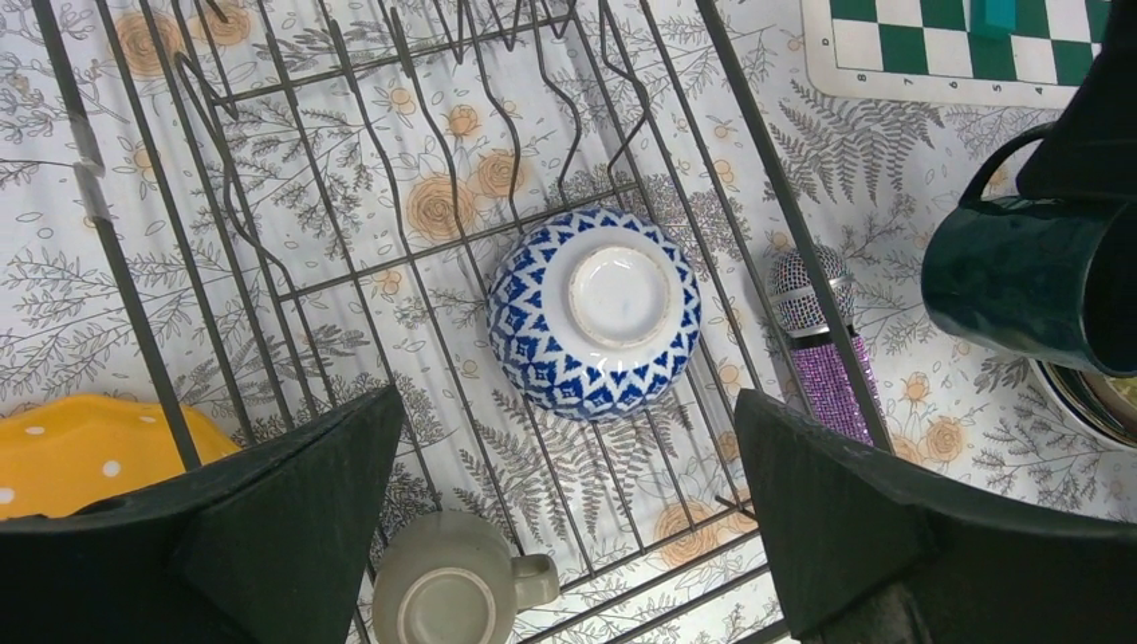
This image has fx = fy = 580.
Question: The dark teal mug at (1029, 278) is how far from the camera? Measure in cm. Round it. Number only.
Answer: 27

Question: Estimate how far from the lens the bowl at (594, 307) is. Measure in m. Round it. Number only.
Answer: 0.26

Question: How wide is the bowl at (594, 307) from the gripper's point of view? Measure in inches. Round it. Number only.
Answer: 4

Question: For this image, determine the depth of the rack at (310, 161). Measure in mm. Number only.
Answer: 324

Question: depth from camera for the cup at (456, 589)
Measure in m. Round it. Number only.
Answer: 0.24

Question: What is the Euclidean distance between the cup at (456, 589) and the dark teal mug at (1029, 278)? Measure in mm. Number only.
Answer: 294

